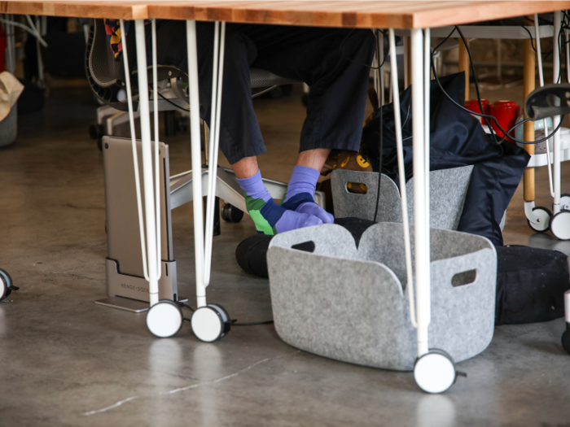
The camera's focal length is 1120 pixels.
- Checking: how far is the gray felt basket @ (378, 296) from my camera right now? Answer in m. Use a full sentence.
- In camera coordinates, the gray felt basket @ (378, 296) has a depth of 2.02 m.
- Need depth of the black power cord @ (480, 98) from the camera. Answer in m. Use a full sentence.
- Judging by eye, the black power cord @ (480, 98) is 2.88 m from the camera.
- Give the 3D distance separating the gray felt basket @ (378, 296) and the black power cord @ (480, 98). Answer in m. Use a full sentence.
- The distance separating the gray felt basket @ (378, 296) and the black power cord @ (480, 98) is roughly 1.02 m.
